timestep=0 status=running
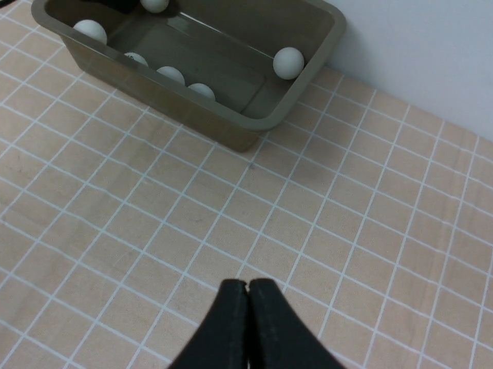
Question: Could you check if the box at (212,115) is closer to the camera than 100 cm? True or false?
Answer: true

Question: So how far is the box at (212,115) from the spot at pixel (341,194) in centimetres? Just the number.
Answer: 17.5

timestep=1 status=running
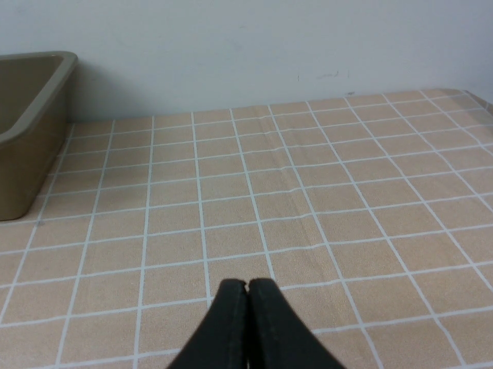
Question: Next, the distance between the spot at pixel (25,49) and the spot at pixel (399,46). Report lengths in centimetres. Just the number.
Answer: 43.4

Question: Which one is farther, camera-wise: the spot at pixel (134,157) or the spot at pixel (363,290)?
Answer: spot at pixel (134,157)

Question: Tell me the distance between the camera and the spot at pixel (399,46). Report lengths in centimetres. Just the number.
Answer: 56.9

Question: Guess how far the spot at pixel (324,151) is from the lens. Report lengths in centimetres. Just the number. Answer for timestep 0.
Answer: 56.5

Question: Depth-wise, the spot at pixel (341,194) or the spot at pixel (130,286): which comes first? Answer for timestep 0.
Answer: spot at pixel (130,286)

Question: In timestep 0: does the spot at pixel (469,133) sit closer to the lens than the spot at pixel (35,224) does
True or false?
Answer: false

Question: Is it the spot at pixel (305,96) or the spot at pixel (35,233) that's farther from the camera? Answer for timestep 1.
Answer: spot at pixel (305,96)

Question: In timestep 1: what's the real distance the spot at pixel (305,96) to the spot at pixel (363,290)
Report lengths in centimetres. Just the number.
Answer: 32.6

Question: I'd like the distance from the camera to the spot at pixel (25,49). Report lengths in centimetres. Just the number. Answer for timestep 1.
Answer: 52.2

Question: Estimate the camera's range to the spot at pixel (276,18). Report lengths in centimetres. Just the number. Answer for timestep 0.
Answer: 60.0

